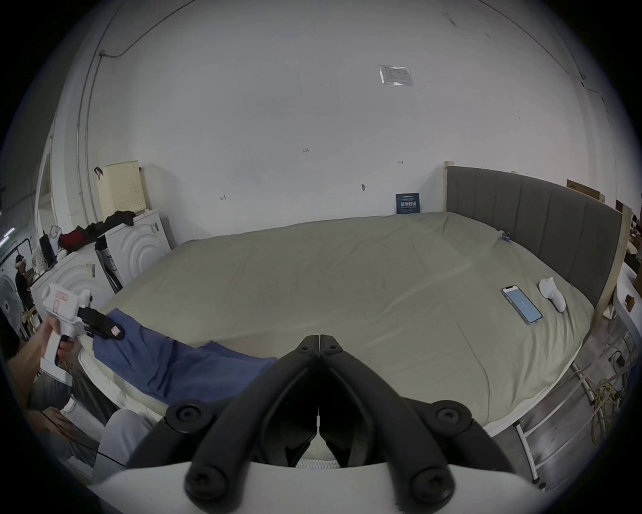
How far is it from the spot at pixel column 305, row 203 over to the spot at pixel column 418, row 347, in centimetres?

about 109.0 centimetres

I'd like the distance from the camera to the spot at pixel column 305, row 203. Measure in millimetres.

about 1215 millimetres

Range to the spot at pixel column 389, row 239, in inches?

about 29.6 inches

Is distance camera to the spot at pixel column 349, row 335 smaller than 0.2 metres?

no

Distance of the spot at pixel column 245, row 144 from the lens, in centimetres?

about 104.7 centimetres

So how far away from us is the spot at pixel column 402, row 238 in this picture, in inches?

about 29.2 inches

